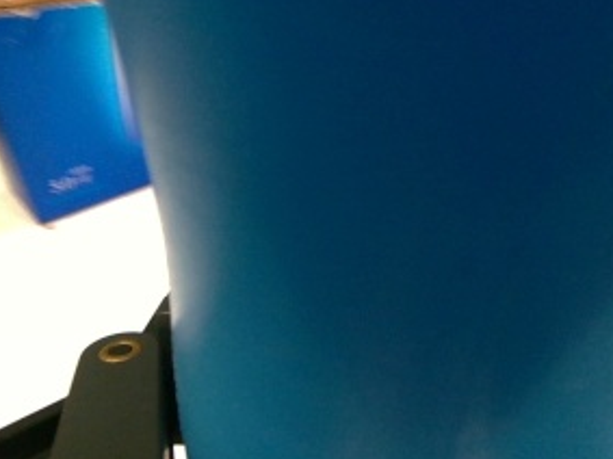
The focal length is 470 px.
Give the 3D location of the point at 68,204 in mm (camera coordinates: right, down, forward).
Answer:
(-208, -22, 411)

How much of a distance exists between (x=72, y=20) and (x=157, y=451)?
382mm

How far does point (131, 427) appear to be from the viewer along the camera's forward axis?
67mm

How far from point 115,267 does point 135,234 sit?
0.137 ft

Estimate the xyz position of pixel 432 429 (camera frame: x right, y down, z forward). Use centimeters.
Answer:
(1.5, 2.4, 5.6)

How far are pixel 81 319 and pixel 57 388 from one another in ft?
0.183

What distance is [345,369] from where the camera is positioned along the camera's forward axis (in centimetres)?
5.4

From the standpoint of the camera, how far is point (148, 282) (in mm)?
338

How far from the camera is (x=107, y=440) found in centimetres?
6.4

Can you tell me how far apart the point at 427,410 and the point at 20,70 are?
0.393 metres

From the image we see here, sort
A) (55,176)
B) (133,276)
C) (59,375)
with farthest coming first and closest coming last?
(55,176) > (133,276) > (59,375)

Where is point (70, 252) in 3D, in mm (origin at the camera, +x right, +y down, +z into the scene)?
(-187, 18, 371)

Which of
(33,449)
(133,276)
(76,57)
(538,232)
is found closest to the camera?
(538,232)

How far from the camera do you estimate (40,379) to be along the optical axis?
0.881 feet

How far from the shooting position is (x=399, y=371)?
0.053 m

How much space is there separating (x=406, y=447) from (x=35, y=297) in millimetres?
337

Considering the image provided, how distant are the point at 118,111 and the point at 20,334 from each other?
0.662 feet

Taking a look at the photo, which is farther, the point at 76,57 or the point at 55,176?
the point at 55,176

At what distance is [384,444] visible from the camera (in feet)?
0.190

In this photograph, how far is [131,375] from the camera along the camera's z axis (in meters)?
0.078

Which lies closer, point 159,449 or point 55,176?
point 159,449

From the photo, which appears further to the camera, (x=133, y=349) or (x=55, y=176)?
(x=55, y=176)

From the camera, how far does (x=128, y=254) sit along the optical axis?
0.366 m
